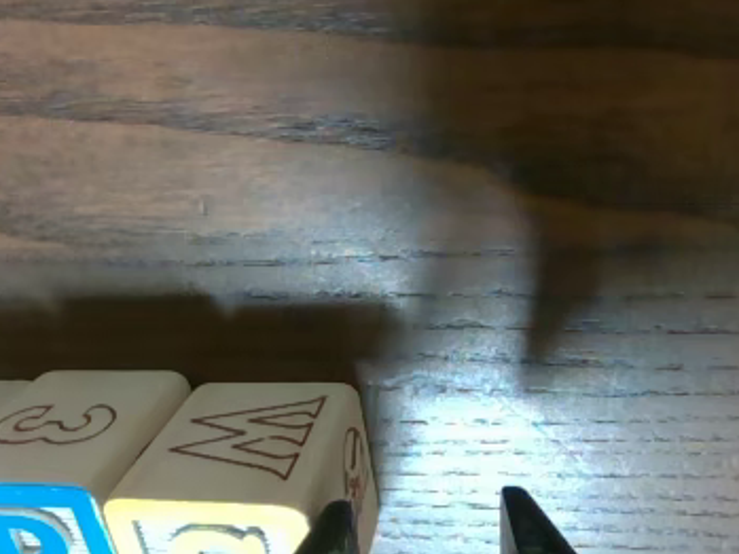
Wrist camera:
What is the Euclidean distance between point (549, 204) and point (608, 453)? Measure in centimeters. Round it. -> Looks like 4 centimeters.
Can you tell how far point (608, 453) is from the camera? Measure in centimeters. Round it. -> The camera is 11 centimeters from point (608, 453).
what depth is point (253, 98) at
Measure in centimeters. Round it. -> Around 10 centimeters.
